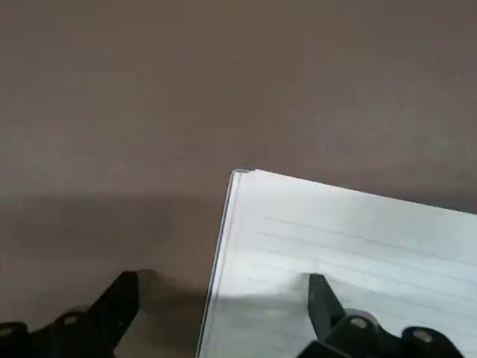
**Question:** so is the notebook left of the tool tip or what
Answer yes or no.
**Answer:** no

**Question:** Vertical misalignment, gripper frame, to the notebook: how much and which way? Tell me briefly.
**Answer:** Roughly 0.6 inches up.

